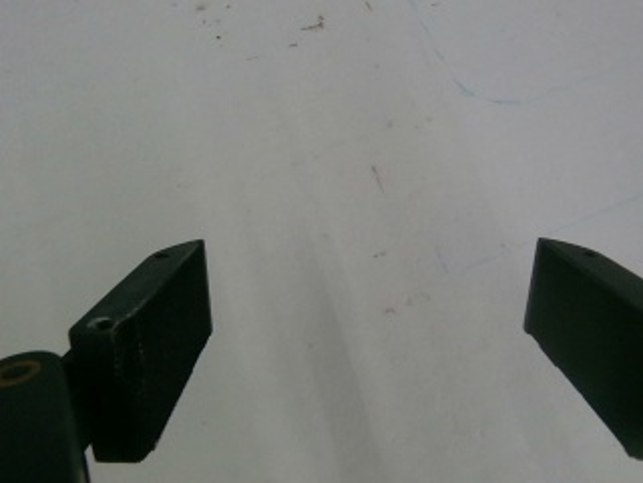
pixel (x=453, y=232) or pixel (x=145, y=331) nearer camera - Pixel (x=145, y=331).
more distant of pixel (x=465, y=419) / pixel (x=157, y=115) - Pixel (x=157, y=115).
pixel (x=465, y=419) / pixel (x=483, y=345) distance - 3.4 cm.
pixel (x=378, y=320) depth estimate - 20.3 cm.
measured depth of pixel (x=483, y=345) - 20.2 cm.
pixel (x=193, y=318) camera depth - 9.2 cm.
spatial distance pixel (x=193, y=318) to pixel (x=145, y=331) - 2.0 cm.
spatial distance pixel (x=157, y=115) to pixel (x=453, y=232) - 16.1 cm.
